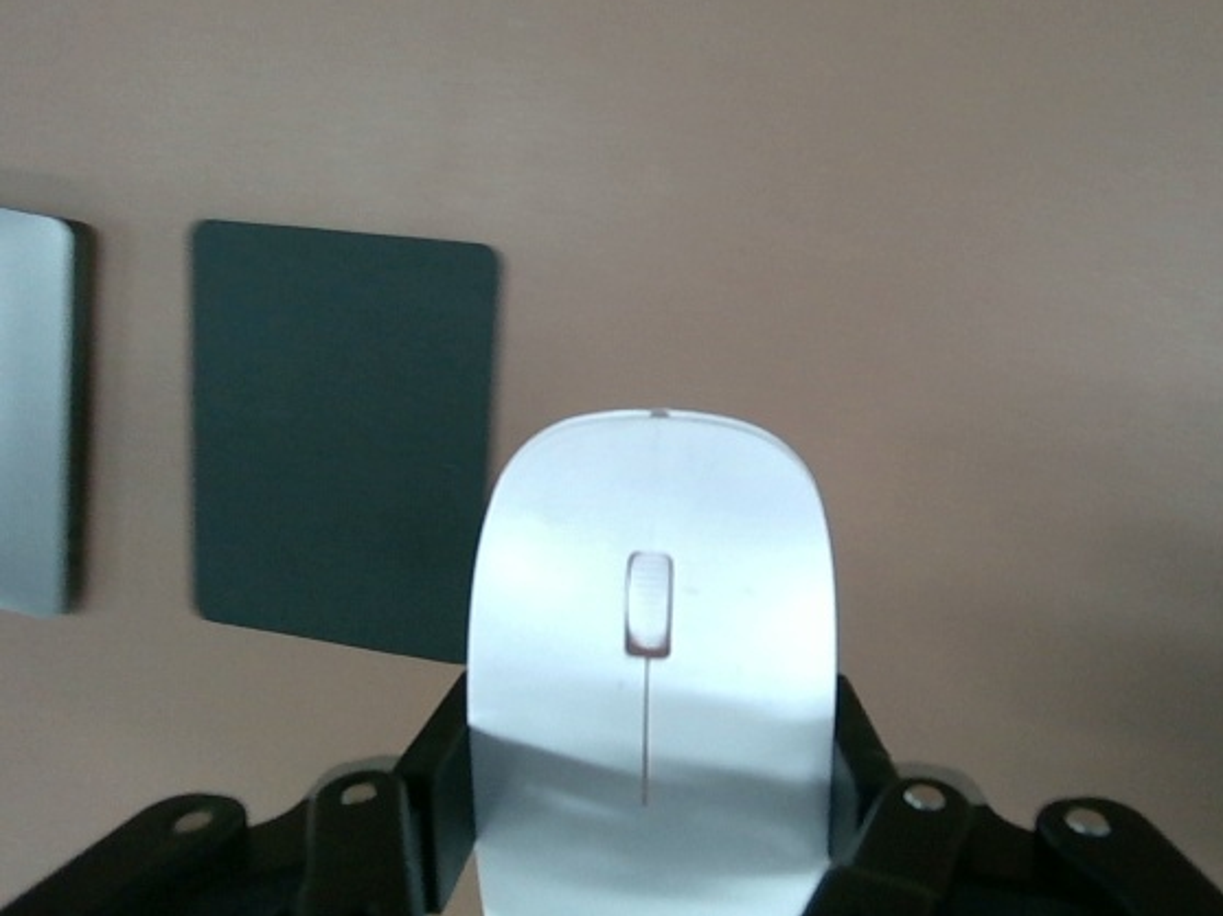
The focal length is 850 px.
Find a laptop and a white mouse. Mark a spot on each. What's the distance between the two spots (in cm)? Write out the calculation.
Laptop: at (33, 410), depth ≈ 43.1 cm
White mouse: at (654, 630), depth ≈ 12.7 cm
Offset across the image ≈ 33.9 cm
Depth offset = 43.1 − 12.7 = 30.4 cm
Straight-line distance = √(offset across the image² + depth offset²) = √(33.9² + 30.4²) = 45.5 cm
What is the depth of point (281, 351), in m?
0.415
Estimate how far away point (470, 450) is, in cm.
40.9
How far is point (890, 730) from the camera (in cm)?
40.0
